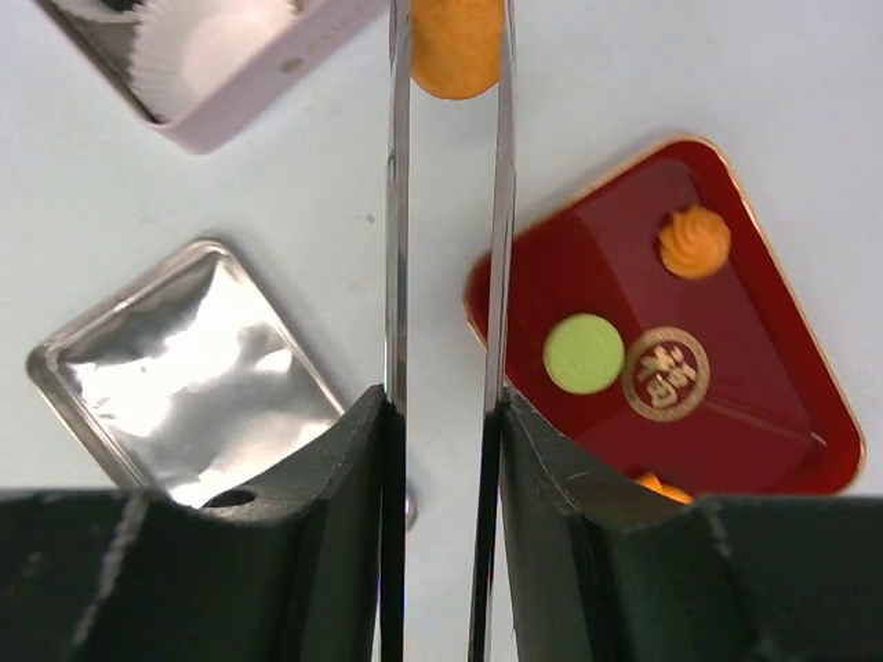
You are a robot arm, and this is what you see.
<question>How far is the round orange cookie seen at (694, 242) away from the red rectangular tray seen at (770, 426)? No need to be exact.</question>
<answer>Around 5 inches.</answer>
<question>Estimate the round green cookie seen at (584, 350)'s real width, not how big it looks in the image. No need to be exact.</question>
<answer>My estimate is 2 inches.</answer>
<question>What's the depth to the red rectangular tray? No need to be exact.</question>
<answer>The camera is 13 inches from the red rectangular tray.</answer>
